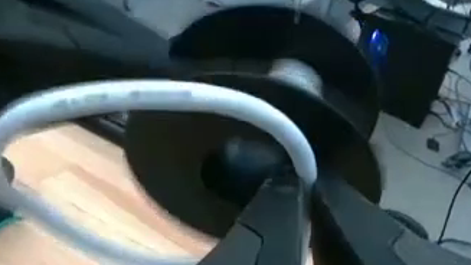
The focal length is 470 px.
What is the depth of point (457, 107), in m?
2.623
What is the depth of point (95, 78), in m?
0.136
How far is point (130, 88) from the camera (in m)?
0.088
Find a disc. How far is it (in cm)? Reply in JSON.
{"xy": [258, 32], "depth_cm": 13.3}
